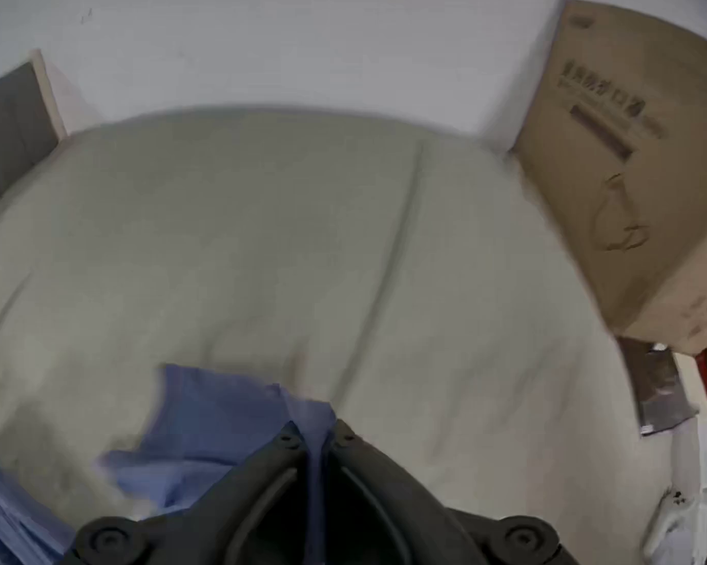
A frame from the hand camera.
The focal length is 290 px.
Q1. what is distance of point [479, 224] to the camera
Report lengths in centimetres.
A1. Close to 44.2 centimetres.

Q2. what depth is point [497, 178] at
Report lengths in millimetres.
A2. The camera is 571 millimetres from point [497, 178].

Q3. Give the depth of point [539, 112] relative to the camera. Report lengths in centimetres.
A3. 57.9 centimetres or so.

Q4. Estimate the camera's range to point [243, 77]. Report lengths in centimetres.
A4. Looks like 61.3 centimetres.

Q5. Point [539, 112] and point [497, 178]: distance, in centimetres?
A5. Roughly 27.5 centimetres in a straight line.

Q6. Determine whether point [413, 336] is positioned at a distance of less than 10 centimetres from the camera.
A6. nope

